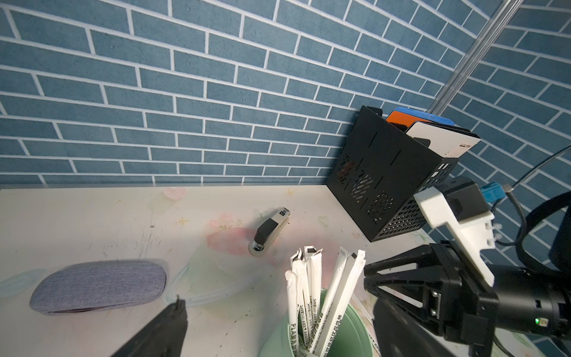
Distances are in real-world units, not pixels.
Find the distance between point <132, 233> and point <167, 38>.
35.3cm.

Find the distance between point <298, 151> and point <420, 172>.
32.2cm.

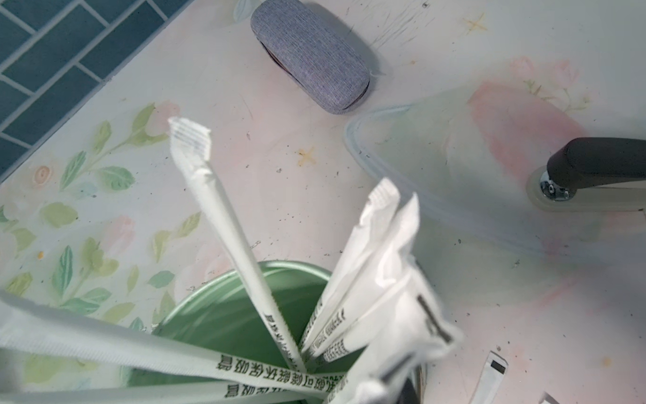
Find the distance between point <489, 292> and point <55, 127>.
59.5cm.

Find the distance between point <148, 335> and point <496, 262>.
23.1cm.

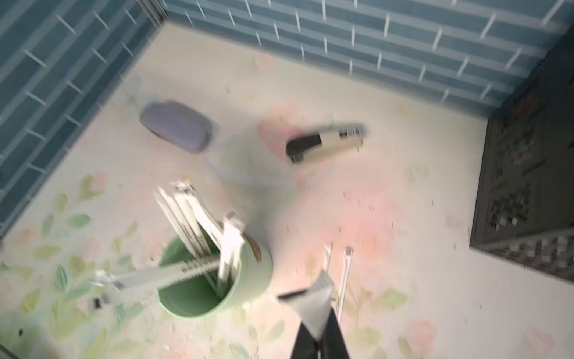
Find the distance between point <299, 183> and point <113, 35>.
59.3cm.

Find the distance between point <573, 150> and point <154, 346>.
65.1cm.

